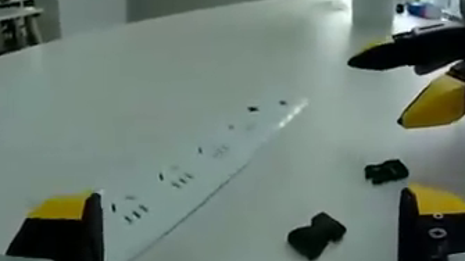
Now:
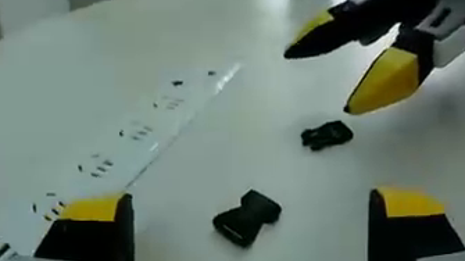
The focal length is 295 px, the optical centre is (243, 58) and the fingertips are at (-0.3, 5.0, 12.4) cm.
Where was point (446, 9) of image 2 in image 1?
out of view
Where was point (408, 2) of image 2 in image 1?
[462, 38]
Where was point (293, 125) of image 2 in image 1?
[357, 160]
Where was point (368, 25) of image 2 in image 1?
[424, 56]
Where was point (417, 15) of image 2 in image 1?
out of view
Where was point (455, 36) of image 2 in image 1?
out of view
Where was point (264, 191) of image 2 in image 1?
[332, 215]
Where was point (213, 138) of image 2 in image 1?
[285, 163]
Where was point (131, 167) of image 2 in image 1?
[210, 181]
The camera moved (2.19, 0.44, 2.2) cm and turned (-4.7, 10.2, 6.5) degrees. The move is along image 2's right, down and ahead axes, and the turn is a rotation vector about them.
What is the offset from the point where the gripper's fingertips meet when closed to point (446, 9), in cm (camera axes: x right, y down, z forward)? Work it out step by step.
In image 1: out of view, so can't triangulate
Depth: about 16.9 cm
Right of the camera: about 14.3 cm
Down from the camera: about -3.4 cm
From the fingertips = (right, down, depth) - fingertips = (14.3, -3.4, 16.9) - (-0.3, 5.0, 12.4) = (14.6, -8.4, 4.5) cm
Would the fingertips close on that exact spot? no
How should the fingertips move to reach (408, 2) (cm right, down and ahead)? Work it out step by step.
In image 1: (462, 38)
Lens distortion: too large to triangulate
Depth: about 20.7 cm
Right of the camera: about 13.3 cm
Down from the camera: about -4.5 cm
From the fingertips = (right, down, depth) - fingertips = (13.3, -4.5, 20.7) - (-0.3, 5.0, 12.4) = (13.6, -9.5, 8.3) cm
Would the fingertips close on that exact spot? no
